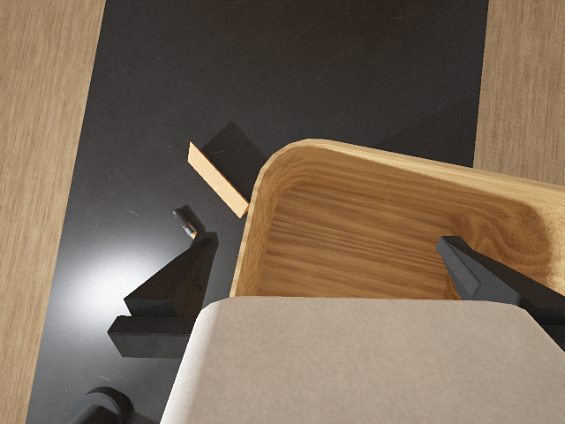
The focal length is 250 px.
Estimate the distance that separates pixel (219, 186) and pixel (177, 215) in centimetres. 9.1 cm
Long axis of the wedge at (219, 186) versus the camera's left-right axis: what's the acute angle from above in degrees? 47 deg
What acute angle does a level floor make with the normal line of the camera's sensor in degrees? 86 deg
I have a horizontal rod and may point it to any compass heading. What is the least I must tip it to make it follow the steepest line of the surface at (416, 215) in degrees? 0 deg
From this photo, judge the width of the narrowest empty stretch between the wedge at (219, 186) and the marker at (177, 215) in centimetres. 6.8 cm
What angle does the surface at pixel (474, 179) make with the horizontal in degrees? 90 deg
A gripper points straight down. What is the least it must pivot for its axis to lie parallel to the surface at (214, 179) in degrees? 34 deg
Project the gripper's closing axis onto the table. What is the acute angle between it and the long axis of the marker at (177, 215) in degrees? 50 deg
